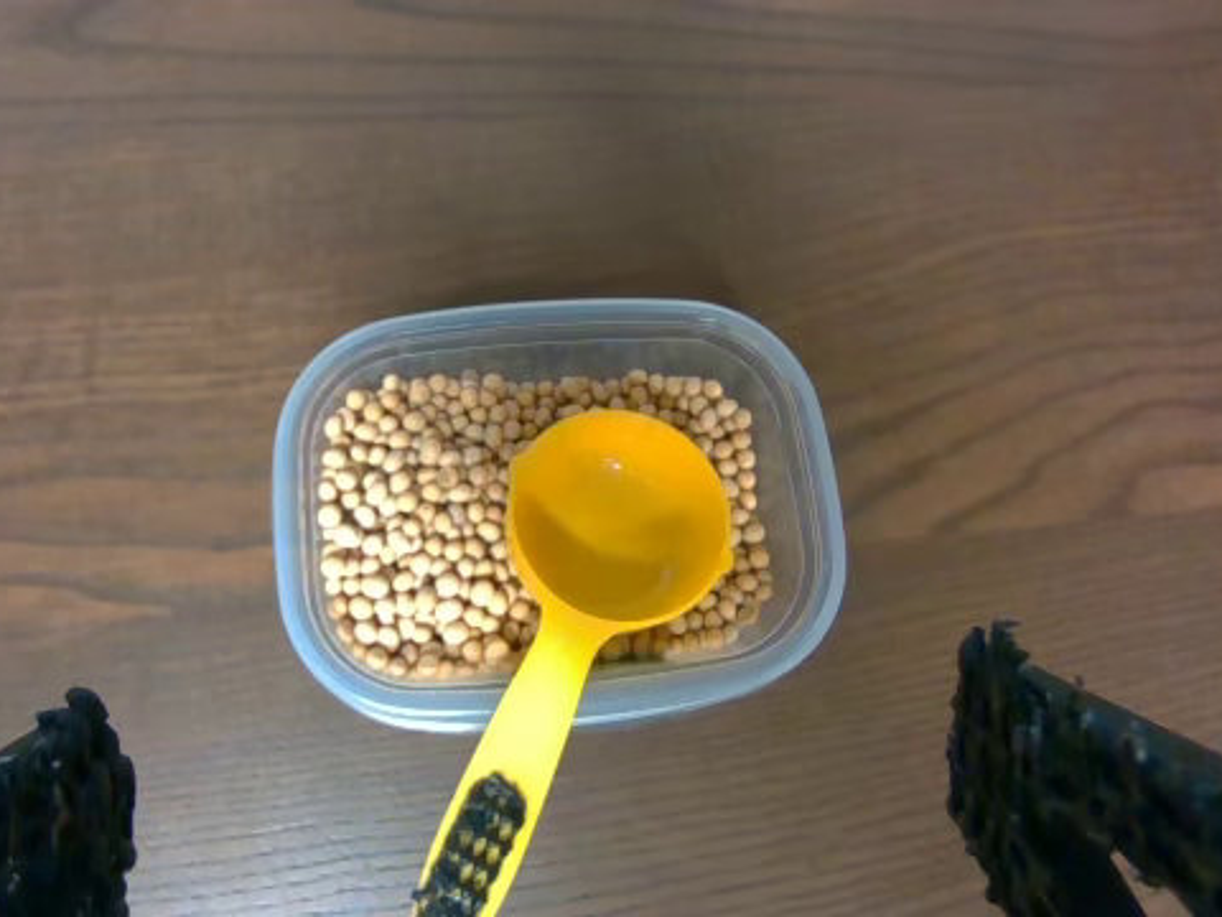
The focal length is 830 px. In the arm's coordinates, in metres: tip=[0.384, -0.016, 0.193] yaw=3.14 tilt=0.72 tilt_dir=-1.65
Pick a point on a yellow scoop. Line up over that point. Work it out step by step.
Yellow scoop: at (614, 508)
Going straight down, the gripper lands at: (476, 724)
Error right in the picture ≈ 0.041 m
Error up in the picture ≈ 0.062 m
Picture right, in the arm's axes = (cos(yaw), sin(yaw)) = (cos(3.14), sin(3.14)) = (-1.000, 0.002)
Picture up, in the arm's axes = (-sin(yaw), cos(yaw)) = (-0.002, -1.000)
Move = error right · picture right + error up · picture up = 0.041 · (-1.000, 0.002) + 0.062 · (-0.002, -1.000) = (-0.041, -0.062) m
New position = tip + move = (0.384, -0.016) + (-0.041, -0.062) = (0.343, -0.078) m
Length of the move = √((-0.041)² + (-0.062)²) = 0.074 m
Lined up to begin with (within 0.02 m)? 0.074 ≥ 0.02, so no
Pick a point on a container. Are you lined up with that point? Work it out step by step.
Container: at (599, 340)
Going straight down, the gripper lands at: (476, 724)
Error right in the picture ≈ 0.036 m
Error up in the picture ≈ 0.114 m
Picture right, in the arm's axes = (cos(yaw), sin(yaw)) = (cos(3.14), sin(3.14)) = (-1.000, 0.002)
Picture up, in the arm's axes = (-sin(yaw), cos(yaw)) = (-0.002, -1.000)
Move = error right · picture right + error up · picture up = 0.036 · (-1.000, 0.002) + 0.114 · (-0.002, -1.000) = (-0.036, -0.114) m
New position = tip + move = (0.384, -0.016) + (-0.036, -0.114) = (0.348, -0.130) m
Length of the move = √((-0.036)² + (-0.114)²) = 0.120 m
Lined up (within 0.02 m)? 0.120 ≥ 0.02, so no
